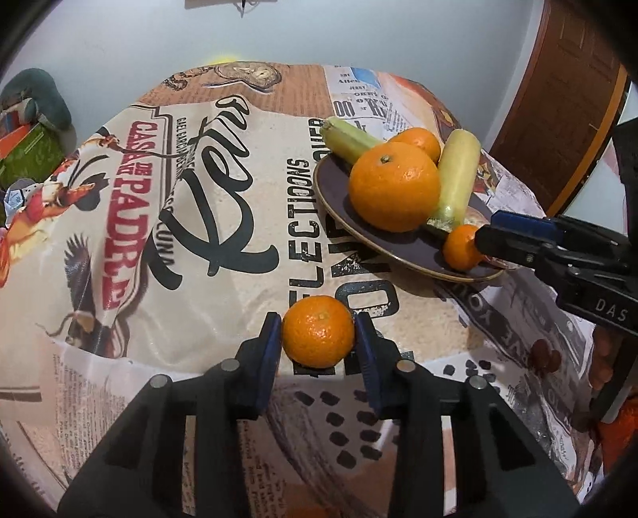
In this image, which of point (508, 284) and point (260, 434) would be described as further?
point (508, 284)

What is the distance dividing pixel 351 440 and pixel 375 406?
5.2 cm

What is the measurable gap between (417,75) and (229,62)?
1.283m

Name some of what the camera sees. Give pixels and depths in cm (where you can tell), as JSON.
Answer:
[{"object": "wooden door", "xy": [566, 120]}, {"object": "dark plate", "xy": [339, 199], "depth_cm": 18.0}, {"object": "small mandarin", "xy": [463, 247], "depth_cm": 14.0}, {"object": "printed newspaper-style cloth", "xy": [199, 199], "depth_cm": 17.2}]

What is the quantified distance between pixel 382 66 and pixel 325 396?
1.481 meters

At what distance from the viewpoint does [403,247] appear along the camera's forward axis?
0.171m

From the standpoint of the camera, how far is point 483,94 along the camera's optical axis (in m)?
1.245

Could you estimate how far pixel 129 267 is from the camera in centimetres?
13.9

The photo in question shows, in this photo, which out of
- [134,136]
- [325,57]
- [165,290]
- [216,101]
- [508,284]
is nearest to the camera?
[165,290]

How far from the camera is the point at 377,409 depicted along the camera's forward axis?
0.216ft

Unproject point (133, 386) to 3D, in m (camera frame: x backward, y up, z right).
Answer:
(-0.087, -0.068, -0.098)

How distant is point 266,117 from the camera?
286mm

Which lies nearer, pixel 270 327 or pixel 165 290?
pixel 270 327

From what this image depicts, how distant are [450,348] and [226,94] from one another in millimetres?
392

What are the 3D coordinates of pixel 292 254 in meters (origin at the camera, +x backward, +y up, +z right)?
(-0.163, 0.001, -0.018)

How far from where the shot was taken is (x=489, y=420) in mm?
45

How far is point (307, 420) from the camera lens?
0.103 meters

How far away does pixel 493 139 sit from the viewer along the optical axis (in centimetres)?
156.1
